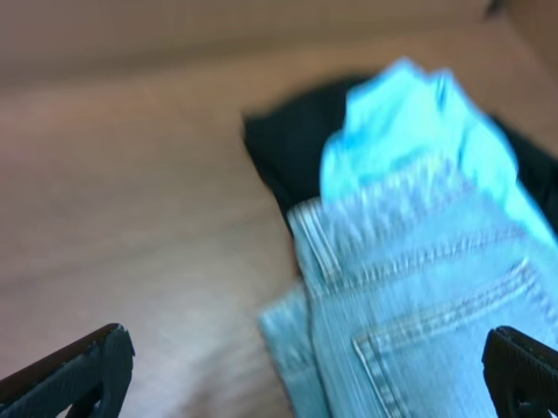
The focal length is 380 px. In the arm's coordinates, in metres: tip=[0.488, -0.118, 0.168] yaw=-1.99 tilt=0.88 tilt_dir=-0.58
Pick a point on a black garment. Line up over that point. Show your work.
Black garment: pixel (288, 134)
Spot straight below the gripper: (257, 369)
Gap right in the picture ≈ 0.013 m
Gap up in the picture ≈ 0.175 m
Picture right, in the arm's axes = (cos(yaw), sin(yaw)) = (cos(-1.99), sin(-1.99)) = (-0.407, -0.913)
Picture up, in the arm's axes = (-sin(yaw), cos(yaw)) = (0.913, -0.407)
Move = gap right × picture right + gap up × picture up = 0.013 × (-0.407, -0.913) + 0.175 × (0.913, -0.407) = (0.154, -0.083) m
Target = tip + move = (0.488, -0.118) + (0.154, -0.083) = (0.642, -0.201) m
Length of the move = √(0.154² + (-0.083)²) = 0.175 m
Lined up already (within 0.02 m)? 0.175 ≥ 0.02, so no
